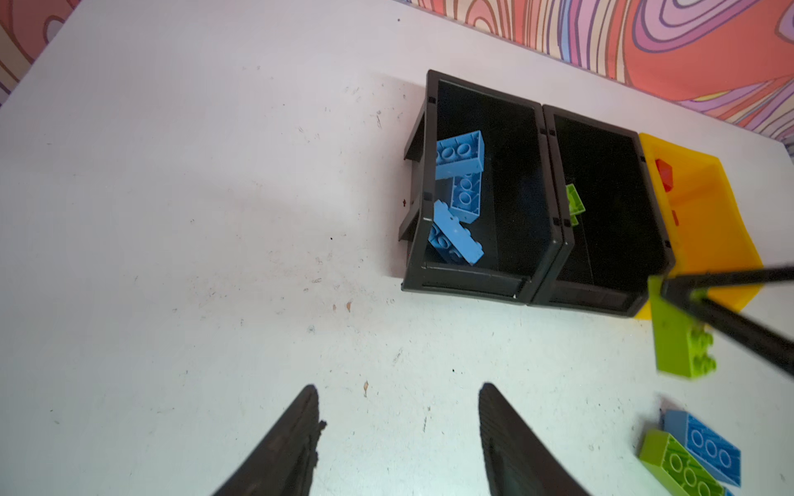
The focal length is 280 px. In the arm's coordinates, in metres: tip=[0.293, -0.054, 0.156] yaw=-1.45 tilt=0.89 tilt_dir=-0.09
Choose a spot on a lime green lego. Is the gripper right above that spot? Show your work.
Lime green lego: pixel (666, 457)
Spot straight below the gripper: (350, 384)
Offset right in the picture ~ 0.287 m
Offset up in the picture ~ -0.060 m
Picture right, in the arm's axes = (cos(yaw), sin(yaw)) = (cos(-1.45), sin(-1.45)) = (0.121, -0.993)
Picture up, in the arm's axes = (-sin(yaw), cos(yaw)) = (0.993, 0.121)
Move = offset right * picture right + offset up * picture up = 0.287 * (0.121, -0.993) + (-0.060) * (0.993, 0.121) = (-0.025, -0.292) m
Goal = tip + move = (0.293, -0.054) + (-0.025, -0.292) = (0.268, -0.346) m
Length of the move = sqrt((-0.025)**2 + (-0.292)**2) = 0.293 m
Lined up (within 0.02 m)? 0.293 >= 0.02, so no
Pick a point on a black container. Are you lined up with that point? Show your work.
Black container: pixel (517, 231)
Spot straight below the gripper: (350, 384)
Offset right in the picture ~ 0.148 m
Offset up in the picture ~ 0.125 m
Picture right, in the arm's axes = (cos(yaw), sin(yaw)) = (cos(-1.45), sin(-1.45)) = (0.121, -0.993)
Picture up, in the arm's axes = (-sin(yaw), cos(yaw)) = (0.993, 0.121)
Move = offset right * picture right + offset up * picture up = 0.148 * (0.121, -0.993) + 0.125 * (0.993, 0.121) = (0.142, -0.132) m
Goal = tip + move = (0.293, -0.054) + (0.142, -0.132) = (0.435, -0.186) m
Length of the move = sqrt(0.142**2 + (-0.132)**2) = 0.194 m
Lined up (within 0.02 m)? 0.194 >= 0.02, so no
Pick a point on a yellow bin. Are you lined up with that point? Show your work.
Yellow bin: pixel (709, 238)
Spot straight below the gripper: (350, 384)
Offset right in the picture ~ 0.392 m
Offset up in the picture ~ 0.137 m
Picture right, in the arm's axes = (cos(yaw), sin(yaw)) = (cos(-1.45), sin(-1.45)) = (0.121, -0.993)
Picture up, in the arm's axes = (-sin(yaw), cos(yaw)) = (0.993, 0.121)
Move = offset right * picture right + offset up * picture up = 0.392 * (0.121, -0.993) + 0.137 * (0.993, 0.121) = (0.183, -0.373) m
Goal = tip + move = (0.293, -0.054) + (0.183, -0.373) = (0.476, -0.427) m
Length of the move = sqrt(0.183**2 + (-0.373)**2) = 0.415 m
Lined up (within 0.02 m)? 0.415 >= 0.02, so no
